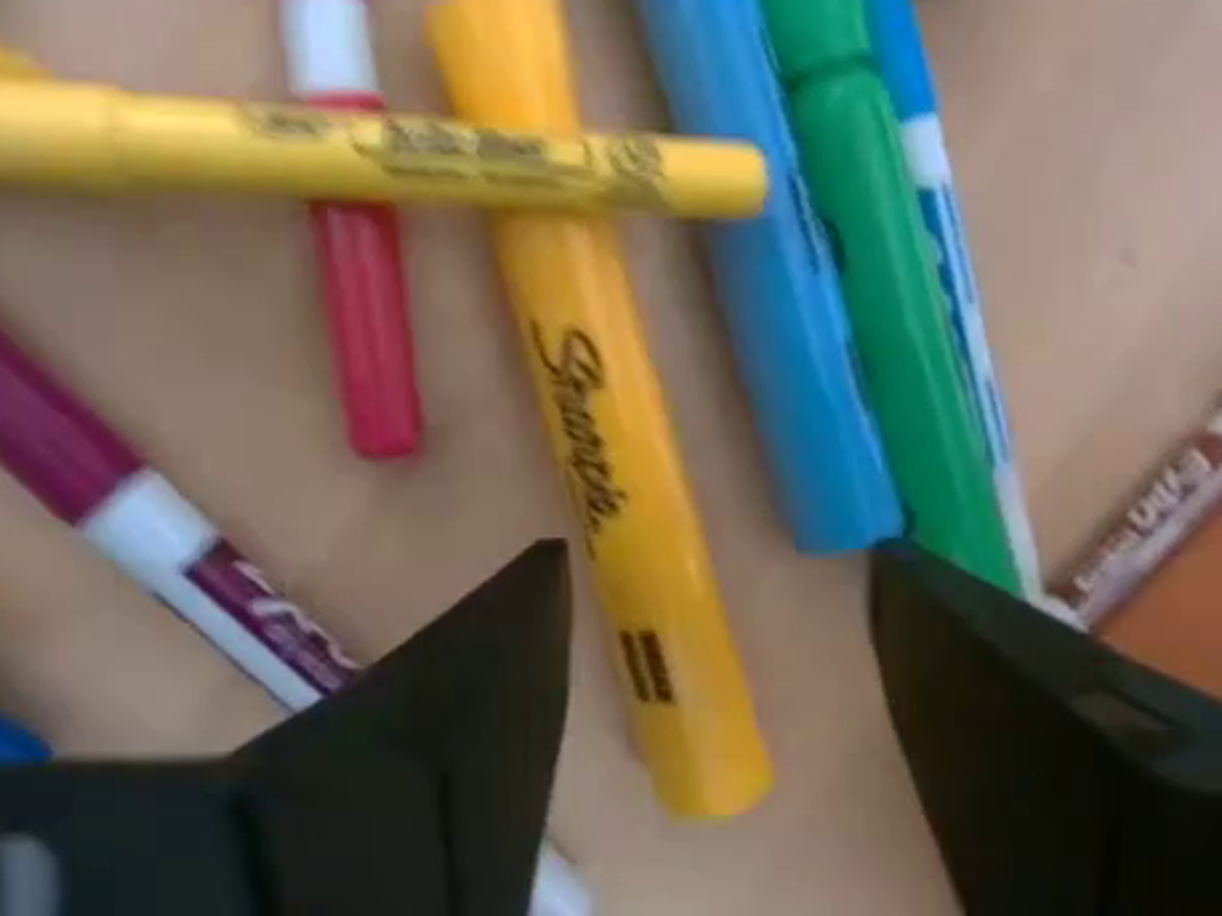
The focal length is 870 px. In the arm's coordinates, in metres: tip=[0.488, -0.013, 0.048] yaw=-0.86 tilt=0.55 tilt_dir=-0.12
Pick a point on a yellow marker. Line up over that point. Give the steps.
Yellow marker: at (587, 469)
Where the gripper would land: (656, 572)
Offset right in the image ≈ -0.010 m
Offset up in the image ≈ 0.014 m
Image right, in the arm's axes = (cos(yaw), sin(yaw)) = (cos(-0.86), sin(-0.86)) = (0.652, -0.758)
Image up, in the arm's axes = (-sin(yaw), cos(yaw)) = (0.758, 0.652)
Move = offset right · image right + offset up · image up = -0.010 · (0.652, -0.758) + 0.014 · (0.758, 0.652) = (0.004, 0.017) m
Goal = tip + move = (0.488, -0.013) + (0.004, 0.017) = (0.492, 0.004) m
Distance to move = √(0.004² + 0.017²) = 0.017 m
Lined up already (within 0.02 m)? 0.017 < 0.02, so yes
